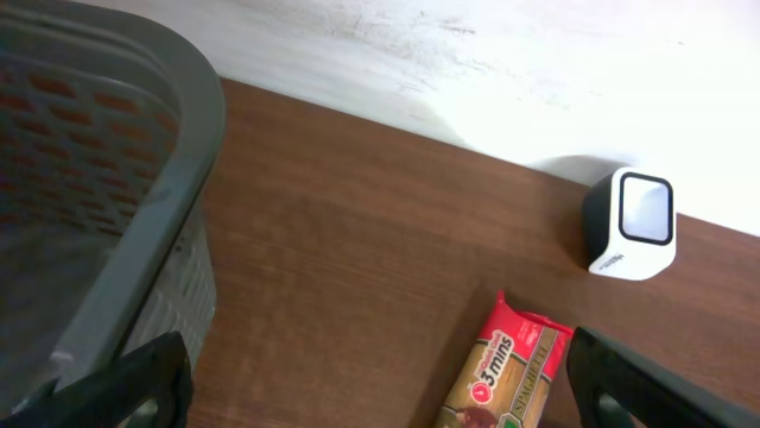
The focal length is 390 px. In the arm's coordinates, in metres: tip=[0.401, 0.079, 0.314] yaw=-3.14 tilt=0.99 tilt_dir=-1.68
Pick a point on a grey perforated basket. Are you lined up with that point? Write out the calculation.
Grey perforated basket: at (112, 100)
Going straight down, the gripper lands at: (321, 415)
Error right in the picture ≈ -0.149 m
Error up in the picture ≈ 0.155 m
Picture right, in the arm's axes = (cos(yaw), sin(yaw)) = (cos(-3.14), sin(-3.14)) = (-1.000, -0.002)
Picture up, in the arm's axes = (-sin(yaw), cos(yaw)) = (0.002, -1.000)
Move = error right × picture right + error up × picture up = -0.149 × (-1.000, -0.002) + 0.155 × (0.002, -1.000) = (0.149, -0.155) m
New position = tip + move = (0.401, 0.079) + (0.149, -0.155) = (0.550, -0.076) m
Distance to move = √(0.149² + (-0.155)²) = 0.215 m
Lined up (within 0.02 m)? 0.215 ≥ 0.02, so no
